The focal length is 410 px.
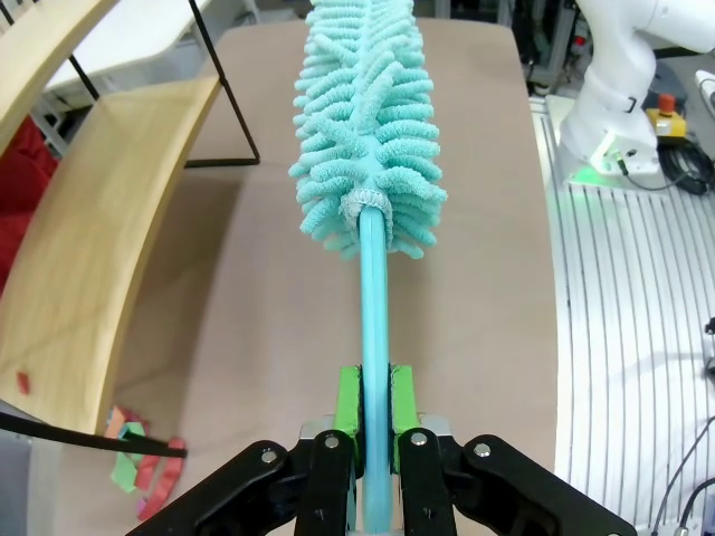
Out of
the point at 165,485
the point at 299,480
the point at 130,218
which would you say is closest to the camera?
the point at 299,480

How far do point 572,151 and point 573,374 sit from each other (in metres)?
0.411

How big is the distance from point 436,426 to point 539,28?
7.511 ft

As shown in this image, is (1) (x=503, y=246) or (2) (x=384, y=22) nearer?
(2) (x=384, y=22)

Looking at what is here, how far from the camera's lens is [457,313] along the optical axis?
1.424ft

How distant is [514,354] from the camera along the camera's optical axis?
0.409 metres

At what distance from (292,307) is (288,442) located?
151 millimetres

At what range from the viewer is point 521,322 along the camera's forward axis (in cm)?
42.3

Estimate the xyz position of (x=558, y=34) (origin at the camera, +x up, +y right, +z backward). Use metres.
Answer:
(1.077, 0.868, -1.434)

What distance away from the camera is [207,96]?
39.2cm

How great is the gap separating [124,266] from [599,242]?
2.208 ft

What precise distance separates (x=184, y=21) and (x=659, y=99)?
110.5cm

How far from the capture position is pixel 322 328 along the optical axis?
44.0 cm

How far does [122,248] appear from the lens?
319 millimetres

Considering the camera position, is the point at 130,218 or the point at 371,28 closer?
the point at 371,28

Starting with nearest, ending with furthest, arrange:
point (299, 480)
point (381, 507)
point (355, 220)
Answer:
1. point (299, 480)
2. point (381, 507)
3. point (355, 220)

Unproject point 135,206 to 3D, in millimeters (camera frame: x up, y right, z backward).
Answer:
(66, -215, -338)

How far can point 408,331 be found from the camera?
1.413 feet

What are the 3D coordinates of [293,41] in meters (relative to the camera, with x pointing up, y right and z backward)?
(0.451, -0.135, -0.685)

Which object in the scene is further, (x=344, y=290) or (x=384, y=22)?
(x=344, y=290)

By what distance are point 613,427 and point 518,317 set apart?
26.1cm

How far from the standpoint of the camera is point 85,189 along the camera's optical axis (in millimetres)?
361

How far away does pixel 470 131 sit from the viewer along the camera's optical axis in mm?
544
